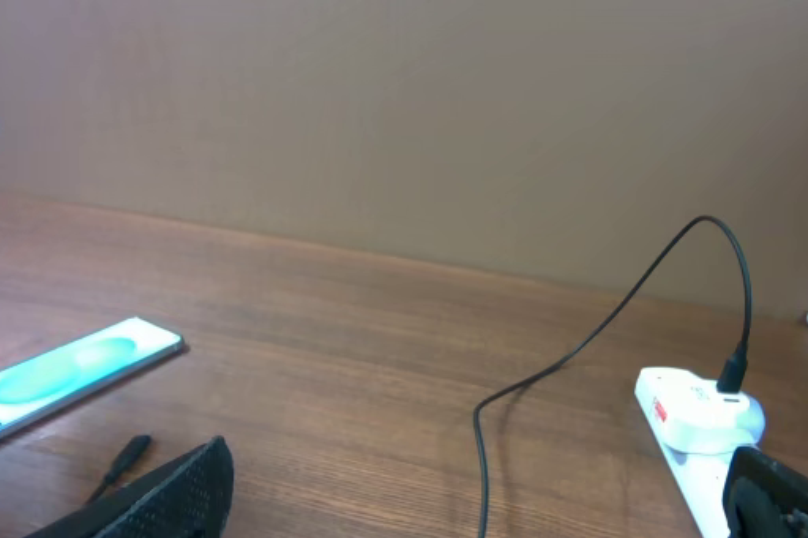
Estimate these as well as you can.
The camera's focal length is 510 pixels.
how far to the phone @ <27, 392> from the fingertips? 40.5 centimeters
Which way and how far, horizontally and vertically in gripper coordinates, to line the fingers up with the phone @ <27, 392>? left by 31.4 centimeters and down by 14.3 centimeters
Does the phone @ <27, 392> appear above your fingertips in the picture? yes
